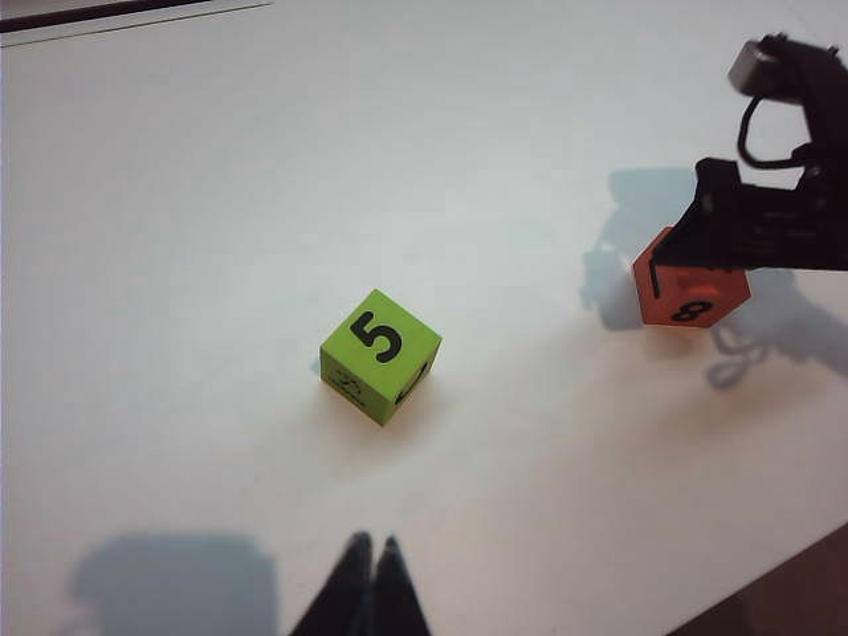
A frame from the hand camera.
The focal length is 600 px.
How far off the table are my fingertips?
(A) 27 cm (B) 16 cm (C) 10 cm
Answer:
A
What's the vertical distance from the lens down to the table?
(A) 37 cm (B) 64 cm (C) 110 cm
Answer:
A
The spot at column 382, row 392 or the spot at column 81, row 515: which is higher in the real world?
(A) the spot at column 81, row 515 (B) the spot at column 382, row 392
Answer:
B
